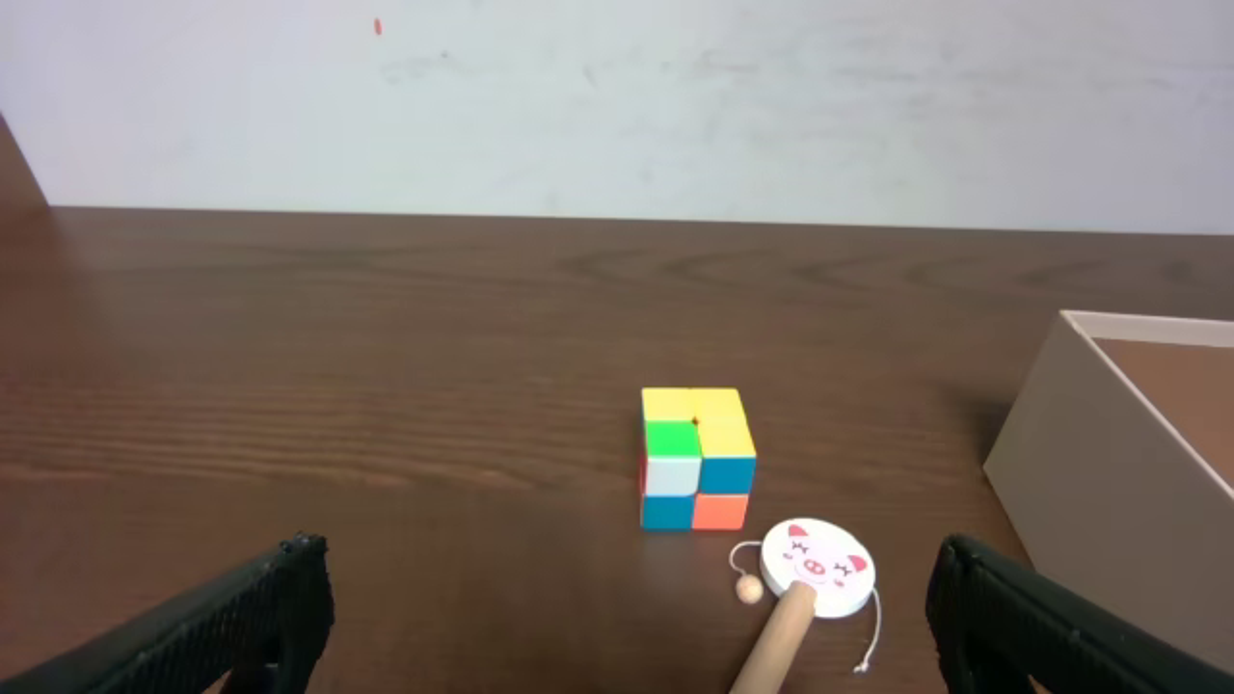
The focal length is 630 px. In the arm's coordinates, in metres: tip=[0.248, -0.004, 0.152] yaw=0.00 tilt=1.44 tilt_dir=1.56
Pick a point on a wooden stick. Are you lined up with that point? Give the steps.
Wooden stick: pixel (776, 642)
Spot straight below the gripper: below the picture
Gap right in the picture ~ 0.067 m
Gap up in the picture ~ 0.080 m
Picture right, in the arm's axes = (cos(yaw), sin(yaw)) = (cos(0.00), sin(0.00)) = (1.000, 0.000)
Picture up, in the arm's axes = (-sin(yaw), cos(yaw)) = (0.000, 1.000)
Move = gap right * picture right + gap up * picture up = 0.067 * (1.000, 0.000) + 0.080 * (0.000, 1.000) = (0.067, 0.080) m
New position = tip + move = (0.248, -0.004) + (0.067, 0.080) = (0.315, 0.076) m
Distance to move = sqrt(0.067**2 + 0.080**2) = 0.104 m
Lined up (within 0.02 m)? 0.104 >= 0.02, so no
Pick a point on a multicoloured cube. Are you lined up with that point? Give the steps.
Multicoloured cube: pixel (695, 457)
Spot straight below the gripper: below the picture
Gap right in the picture ~ 0.037 m
Gap up in the picture ~ 0.145 m
Picture right, in the arm's axes = (cos(yaw), sin(yaw)) = (cos(0.00), sin(0.00)) = (1.000, 0.000)
Picture up, in the arm's axes = (-sin(yaw), cos(yaw)) = (0.000, 1.000)
Move = gap right * picture right + gap up * picture up = 0.037 * (1.000, 0.000) + 0.145 * (0.000, 1.000) = (0.037, 0.145) m
New position = tip + move = (0.248, -0.004) + (0.037, 0.145) = (0.285, 0.141) m
Distance to move = sqrt(0.037**2 + 0.145**2) = 0.150 m
Lined up (within 0.02 m)? 0.150 >= 0.02, so no
